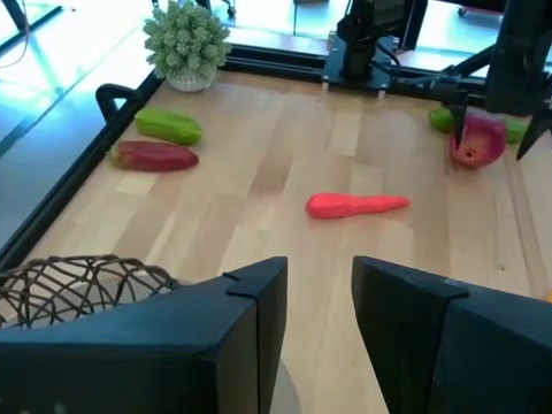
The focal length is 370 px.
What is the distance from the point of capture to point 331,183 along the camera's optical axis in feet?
1.911

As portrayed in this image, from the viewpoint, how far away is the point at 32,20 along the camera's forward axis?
115.81 inches

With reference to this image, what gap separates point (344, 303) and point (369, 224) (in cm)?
13.3

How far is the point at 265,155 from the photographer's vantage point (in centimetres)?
62.0

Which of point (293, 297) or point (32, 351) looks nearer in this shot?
point (32, 351)

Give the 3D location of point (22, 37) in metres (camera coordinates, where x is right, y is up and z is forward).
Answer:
(-1.820, 1.219, 2.704)

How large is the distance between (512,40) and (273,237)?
36.8 centimetres

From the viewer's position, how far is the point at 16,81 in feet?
7.765

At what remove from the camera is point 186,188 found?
563mm

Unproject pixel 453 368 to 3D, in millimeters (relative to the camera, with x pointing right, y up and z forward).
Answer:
(29, -27, 60)

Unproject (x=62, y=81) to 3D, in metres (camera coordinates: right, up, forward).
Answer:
(-1.345, 0.796, 2.373)

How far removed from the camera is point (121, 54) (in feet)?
8.563

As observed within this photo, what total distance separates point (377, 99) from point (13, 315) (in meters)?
0.686

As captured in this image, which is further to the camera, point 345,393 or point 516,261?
point 516,261

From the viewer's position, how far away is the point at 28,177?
5.897 ft

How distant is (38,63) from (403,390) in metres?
3.092

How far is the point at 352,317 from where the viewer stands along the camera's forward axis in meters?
0.432

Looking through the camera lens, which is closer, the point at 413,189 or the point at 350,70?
the point at 413,189

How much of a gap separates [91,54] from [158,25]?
2.361 meters

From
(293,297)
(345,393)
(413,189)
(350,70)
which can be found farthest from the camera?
(350,70)

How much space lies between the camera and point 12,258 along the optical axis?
46.1 centimetres

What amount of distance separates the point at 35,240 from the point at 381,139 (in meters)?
0.557

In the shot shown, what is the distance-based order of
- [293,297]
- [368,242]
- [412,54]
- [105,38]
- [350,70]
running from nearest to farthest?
1. [293,297]
2. [368,242]
3. [350,70]
4. [412,54]
5. [105,38]
